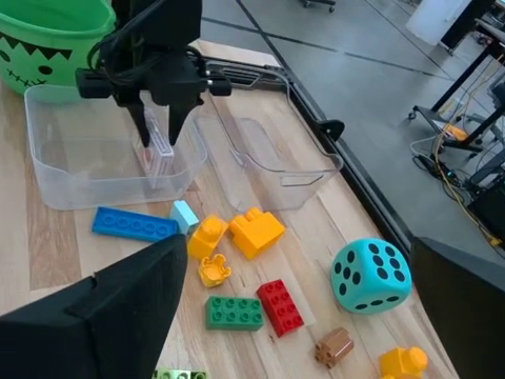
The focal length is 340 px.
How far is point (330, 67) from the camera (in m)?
3.818
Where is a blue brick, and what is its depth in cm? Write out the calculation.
Location: (117, 222)
Opposite edges: (94, 219), (176, 232)
Size in the image = √((176 - 94)² + (232 - 219)²) = 83 px
True size ≈ 9.7 cm
Distance = focal length · true size / size in the image = 340 · 9.7 / 83 = 39.7 cm
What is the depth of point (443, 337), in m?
0.090
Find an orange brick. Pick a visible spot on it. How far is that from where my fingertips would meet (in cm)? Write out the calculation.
Where the fingertips would meet: at (301, 249), depth ≈ 10.9 cm
Orange brick: at (258, 230), depth ≈ 47.7 cm
Forward = object depth - fingertip depth = 47.7 - 10.9 = 36.8 cm
Right of the fingertips ≈ -2.4 cm
Down from the fingertips ≈ 3.5 cm
Total distance = √(forward² + right² + down²) = √(36.8² + (-2.4)² + 3.5²) = 37.0 cm
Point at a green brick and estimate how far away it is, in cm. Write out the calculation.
Location: (234, 312)
Opposite edges: (206, 312), (262, 315)
Size in the image = √((262 - 206)² + (315 - 312)²) = 56 px
True size ≈ 6.6 cm
Distance = focal length · true size / size in the image = 340 · 6.6 / 56 = 40.1 cm
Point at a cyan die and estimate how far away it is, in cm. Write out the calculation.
Location: (369, 267)
Opposite edges: (361, 239), (379, 311)
Size in the image = √((379 - 361)² + (311 - 239)²) = 74 px
True size ≈ 10.6 cm
Distance = focal length · true size / size in the image = 340 · 10.6 / 74 = 48.7 cm
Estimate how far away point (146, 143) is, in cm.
46.2
